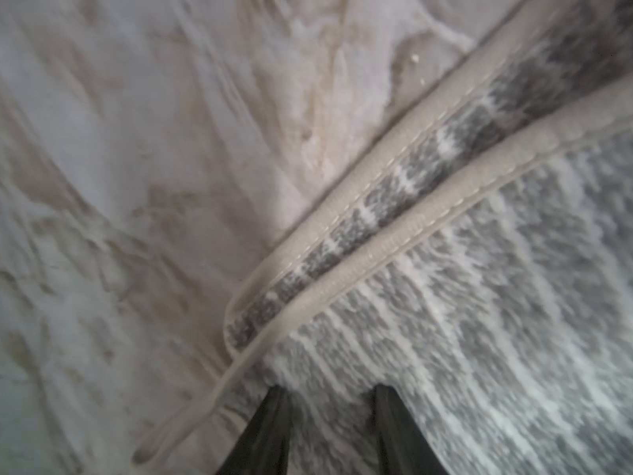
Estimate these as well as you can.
Estimate the camera's range to the surface at (402, 175). Report lengths in inches. Tell me briefly.
Somewhere near 2.7 inches.

Can you tell how far the surface at (111, 27) is from the camera (inches)? Tell me briefly.
3.1 inches from the camera.

Can you measure the surface at (175, 28) to the surface at (402, 175) (inches)? Answer in a sentence.
They're about 2.8 inches apart.

need distance the surface at (111, 27) to the surface at (125, 285)
Report lengths in inches. Tell me briefly.
Approximately 2.9 inches.

From the camera, how far is the surface at (77, 292) (inches)? Answer in a sentence.
It's roughly 4.1 inches from the lens.

